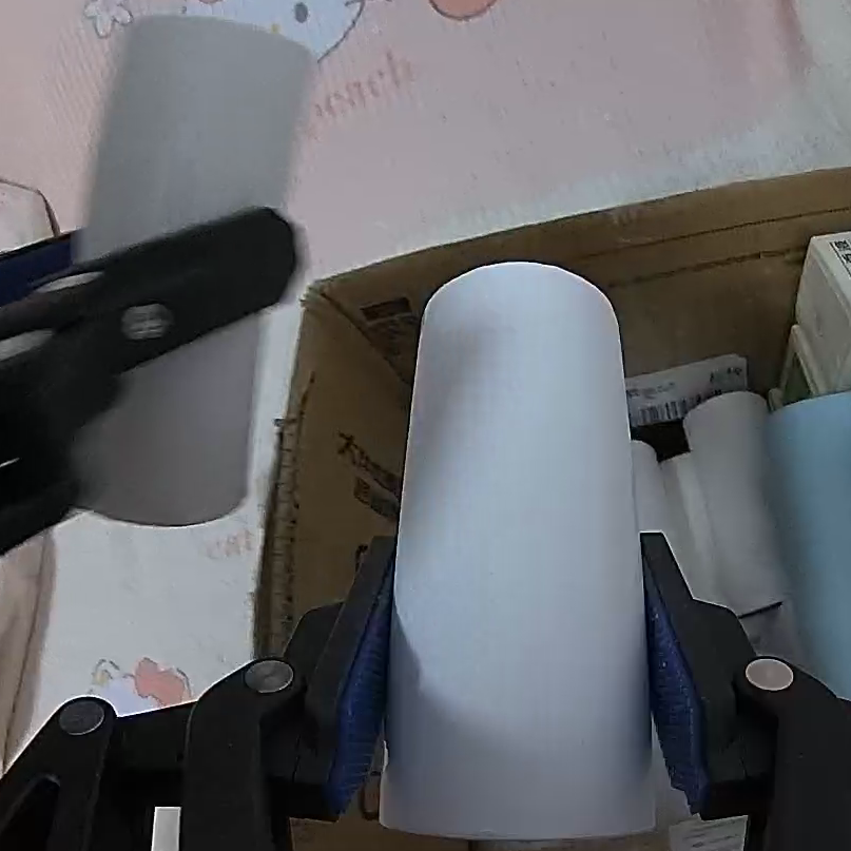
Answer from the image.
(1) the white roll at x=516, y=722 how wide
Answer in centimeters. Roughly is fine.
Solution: Around 4 cm, I'd say.
